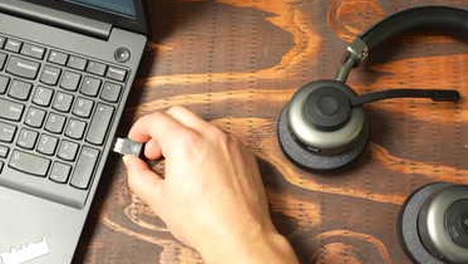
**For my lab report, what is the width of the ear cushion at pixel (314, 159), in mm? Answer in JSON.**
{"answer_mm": 71}

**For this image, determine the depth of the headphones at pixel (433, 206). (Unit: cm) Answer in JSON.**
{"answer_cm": 40.5}

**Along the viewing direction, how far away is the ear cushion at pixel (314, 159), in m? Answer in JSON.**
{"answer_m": 0.442}

